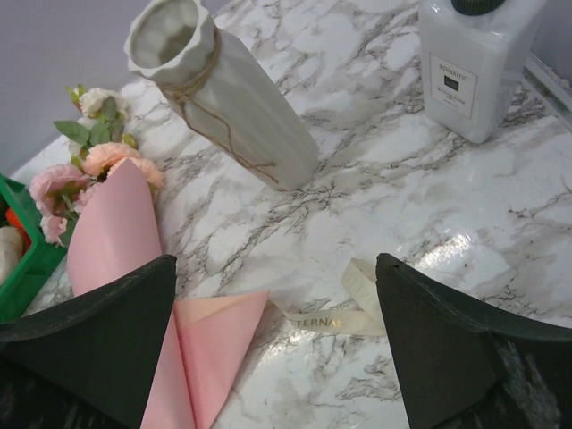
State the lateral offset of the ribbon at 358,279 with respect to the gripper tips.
Right: 8.3 cm.
